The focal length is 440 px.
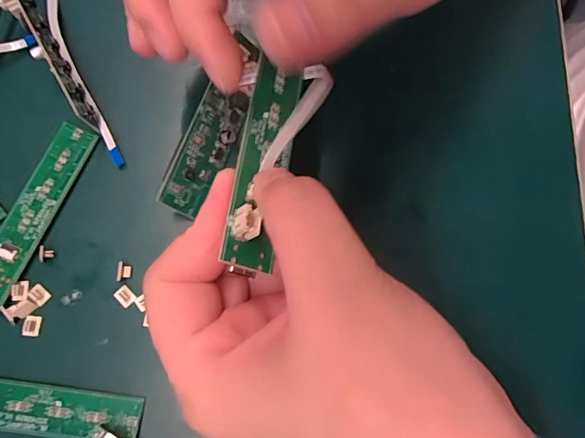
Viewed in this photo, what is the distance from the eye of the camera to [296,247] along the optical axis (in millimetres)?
111

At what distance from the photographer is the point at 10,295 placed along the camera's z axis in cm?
18.3

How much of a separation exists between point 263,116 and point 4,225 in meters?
0.124

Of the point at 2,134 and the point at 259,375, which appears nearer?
the point at 259,375

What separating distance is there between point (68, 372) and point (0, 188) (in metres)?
0.085

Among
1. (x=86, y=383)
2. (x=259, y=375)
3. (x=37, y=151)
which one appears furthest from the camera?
(x=37, y=151)

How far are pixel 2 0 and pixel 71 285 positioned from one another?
0.128 metres

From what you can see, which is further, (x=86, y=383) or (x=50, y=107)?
(x=50, y=107)

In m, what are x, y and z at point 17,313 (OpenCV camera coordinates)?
(-0.111, 0.038, 0.181)

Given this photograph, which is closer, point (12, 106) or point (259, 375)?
point (259, 375)

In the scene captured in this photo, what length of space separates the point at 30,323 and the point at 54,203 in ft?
0.164

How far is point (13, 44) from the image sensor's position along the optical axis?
0.677 ft

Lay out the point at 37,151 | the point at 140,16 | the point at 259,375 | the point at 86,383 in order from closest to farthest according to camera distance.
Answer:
the point at 259,375
the point at 140,16
the point at 86,383
the point at 37,151

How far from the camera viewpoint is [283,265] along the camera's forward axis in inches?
4.35

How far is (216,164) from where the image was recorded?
7.68 inches

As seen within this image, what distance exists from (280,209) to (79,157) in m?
0.122

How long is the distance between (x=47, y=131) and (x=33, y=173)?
0.068 ft

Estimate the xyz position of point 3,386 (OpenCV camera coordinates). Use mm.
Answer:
(-113, 65, 174)

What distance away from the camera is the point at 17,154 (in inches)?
7.78

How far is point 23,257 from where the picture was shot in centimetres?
18.5

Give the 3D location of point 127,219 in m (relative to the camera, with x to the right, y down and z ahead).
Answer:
(-0.071, 0.000, 0.193)

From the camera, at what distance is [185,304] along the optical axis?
12.4cm

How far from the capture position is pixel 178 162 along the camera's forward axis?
0.603ft
